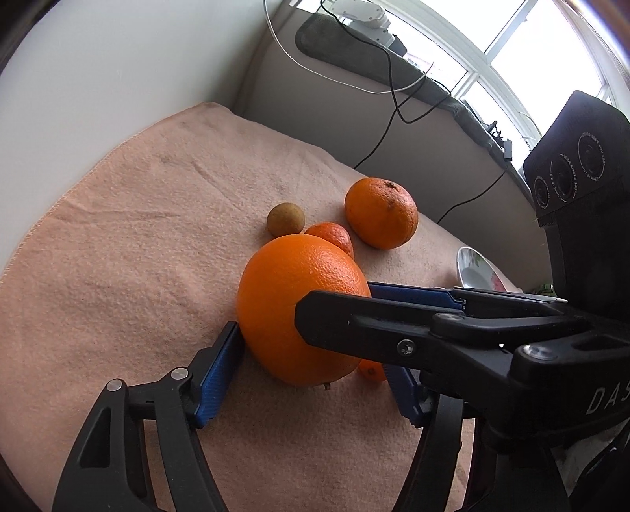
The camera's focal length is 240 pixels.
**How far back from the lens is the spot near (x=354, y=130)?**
about 39 cm

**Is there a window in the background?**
Yes, there is.

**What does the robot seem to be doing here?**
It seems to be grasping a large orange fruit with its gripper.

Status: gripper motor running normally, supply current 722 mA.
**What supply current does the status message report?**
722 mA

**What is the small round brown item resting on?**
The small round brown item is resting on a pinkish-beige cloth.

